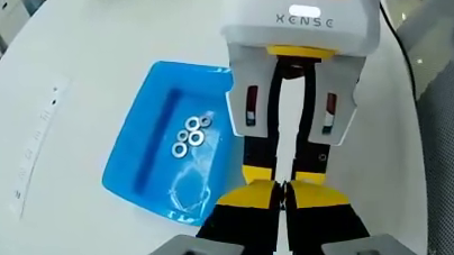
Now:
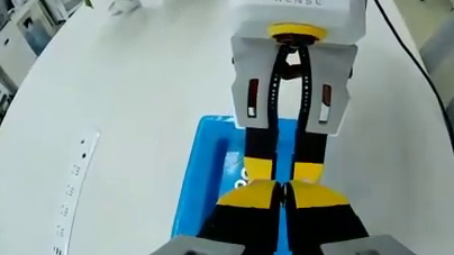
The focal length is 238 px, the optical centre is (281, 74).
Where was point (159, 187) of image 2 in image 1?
[110, 133]
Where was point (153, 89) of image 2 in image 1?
[125, 43]
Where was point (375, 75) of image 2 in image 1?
hidden
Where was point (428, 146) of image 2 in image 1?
[392, 125]
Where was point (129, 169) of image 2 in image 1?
[89, 115]
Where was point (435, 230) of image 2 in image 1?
[389, 221]
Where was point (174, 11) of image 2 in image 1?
out of view
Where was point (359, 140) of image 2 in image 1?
hidden
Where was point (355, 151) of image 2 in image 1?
hidden
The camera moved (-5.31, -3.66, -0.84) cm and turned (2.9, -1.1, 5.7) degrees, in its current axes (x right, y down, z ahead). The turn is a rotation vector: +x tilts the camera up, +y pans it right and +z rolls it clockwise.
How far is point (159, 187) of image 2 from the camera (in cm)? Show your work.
Match in image 1: (110, 133)
Lens distortion: too large to triangulate
Estimated depth ≈ 26.5 cm
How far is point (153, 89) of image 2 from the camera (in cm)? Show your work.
Match in image 1: (125, 43)
Lens distortion: too large to triangulate
Estimated depth ≈ 38.4 cm
